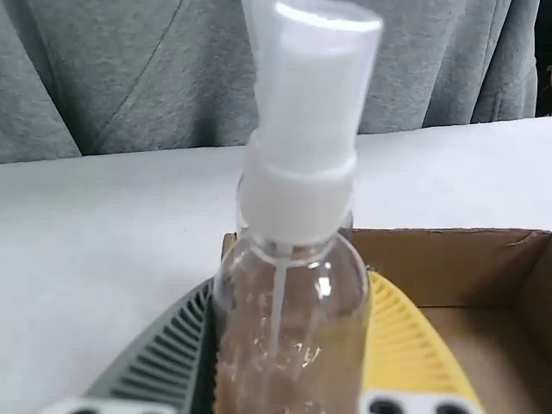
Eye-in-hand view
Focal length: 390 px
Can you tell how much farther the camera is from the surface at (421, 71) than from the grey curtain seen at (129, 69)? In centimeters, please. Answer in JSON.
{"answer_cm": 5.2}
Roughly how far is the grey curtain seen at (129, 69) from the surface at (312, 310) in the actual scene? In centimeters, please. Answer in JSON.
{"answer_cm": 31.6}
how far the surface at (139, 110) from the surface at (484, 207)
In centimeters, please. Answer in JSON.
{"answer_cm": 31.9}
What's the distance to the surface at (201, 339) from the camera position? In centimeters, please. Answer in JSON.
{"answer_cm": 9.4}
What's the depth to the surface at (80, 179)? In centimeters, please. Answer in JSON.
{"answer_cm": 33.5}
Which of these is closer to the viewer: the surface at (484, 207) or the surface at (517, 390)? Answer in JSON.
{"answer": "surface at (517, 390)"}
